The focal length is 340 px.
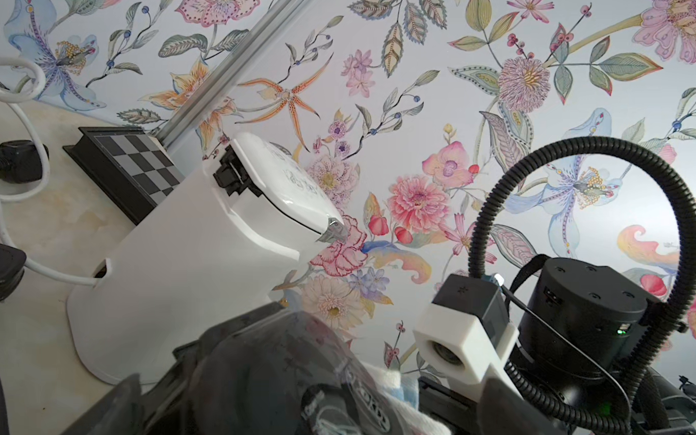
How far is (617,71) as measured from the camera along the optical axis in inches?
26.04

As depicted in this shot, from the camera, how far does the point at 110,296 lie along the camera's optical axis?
0.939ft

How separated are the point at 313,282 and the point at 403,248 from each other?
201mm

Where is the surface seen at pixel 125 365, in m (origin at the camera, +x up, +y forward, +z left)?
(-0.124, 0.292, 0.200)

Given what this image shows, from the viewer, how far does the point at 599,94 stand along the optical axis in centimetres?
66.6

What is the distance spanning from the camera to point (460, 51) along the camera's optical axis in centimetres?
69.7

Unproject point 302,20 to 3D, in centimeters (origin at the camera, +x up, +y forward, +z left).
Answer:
(41.0, 74.1, 10.5)

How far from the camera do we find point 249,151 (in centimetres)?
28.5

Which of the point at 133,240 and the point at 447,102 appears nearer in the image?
the point at 133,240

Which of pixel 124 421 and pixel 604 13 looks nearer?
pixel 124 421

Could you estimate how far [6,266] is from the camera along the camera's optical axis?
237 millimetres

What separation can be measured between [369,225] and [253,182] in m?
0.471

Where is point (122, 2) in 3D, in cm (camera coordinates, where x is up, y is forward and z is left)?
(30.4, 47.3, 34.0)

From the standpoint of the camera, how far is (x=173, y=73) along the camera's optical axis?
65.2cm

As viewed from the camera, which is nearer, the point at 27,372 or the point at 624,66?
the point at 27,372

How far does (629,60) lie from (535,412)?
79.3cm

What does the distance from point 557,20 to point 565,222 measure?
354mm

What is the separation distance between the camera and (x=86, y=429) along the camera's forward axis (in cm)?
6.9

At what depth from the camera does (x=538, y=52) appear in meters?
0.679

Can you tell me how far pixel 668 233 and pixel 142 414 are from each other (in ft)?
2.721

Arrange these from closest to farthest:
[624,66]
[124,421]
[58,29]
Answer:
[124,421]
[58,29]
[624,66]

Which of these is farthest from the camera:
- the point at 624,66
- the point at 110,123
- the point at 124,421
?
the point at 624,66

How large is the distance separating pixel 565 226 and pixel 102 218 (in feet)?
2.499
